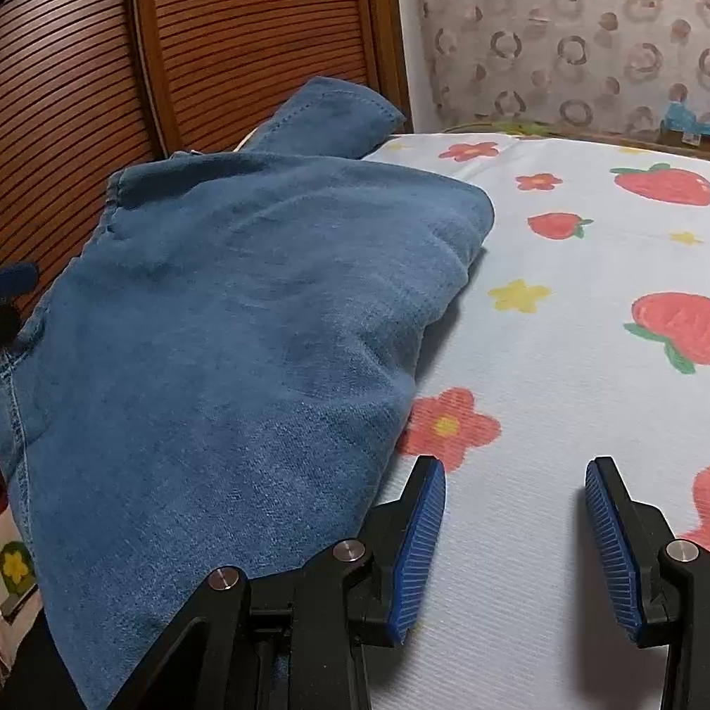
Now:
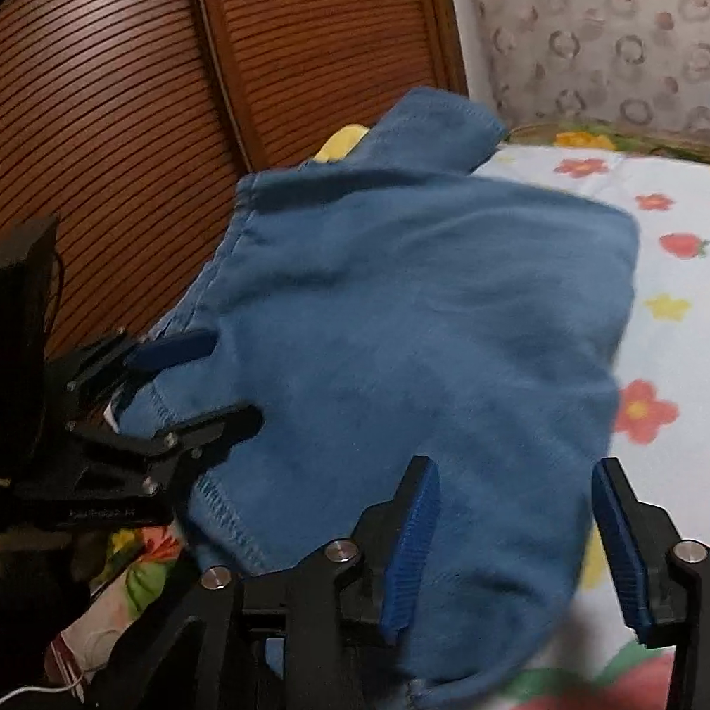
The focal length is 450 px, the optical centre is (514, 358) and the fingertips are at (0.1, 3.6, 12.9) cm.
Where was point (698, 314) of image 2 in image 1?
[558, 303]
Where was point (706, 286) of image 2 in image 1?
[576, 270]
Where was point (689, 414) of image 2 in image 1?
[518, 431]
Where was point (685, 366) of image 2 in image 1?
[526, 369]
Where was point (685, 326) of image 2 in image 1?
[537, 318]
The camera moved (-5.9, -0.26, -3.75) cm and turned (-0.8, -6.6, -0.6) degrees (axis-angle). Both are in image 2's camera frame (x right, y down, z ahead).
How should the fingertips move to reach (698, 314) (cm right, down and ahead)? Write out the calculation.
Same point in image 1: (558, 303)
Lens distortion: too large to triangulate
Depth by eye ≈ 23.5 cm
Right of the camera ≈ 10.2 cm
Down from the camera ≈ -2.4 cm
Offset = (right, down, depth) − fingertips = (10.2, -2.4, 23.5) − (0.1, 3.6, 12.9) = (10.1, -6.0, 10.6) cm
Would the fingertips close on that exact spot? no
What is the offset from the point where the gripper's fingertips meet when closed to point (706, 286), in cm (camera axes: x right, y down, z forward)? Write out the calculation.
Same point in image 1: (576, 270)
Lens distortion: too large to triangulate
Depth by eye ≈ 25.1 cm
Right of the camera ≈ 11.5 cm
Down from the camera ≈ -4.3 cm
Offset = (right, down, depth) − fingertips = (11.5, -4.3, 25.1) − (0.1, 3.6, 12.9) = (11.4, -7.9, 12.2) cm
Would the fingertips close on that exact spot? no
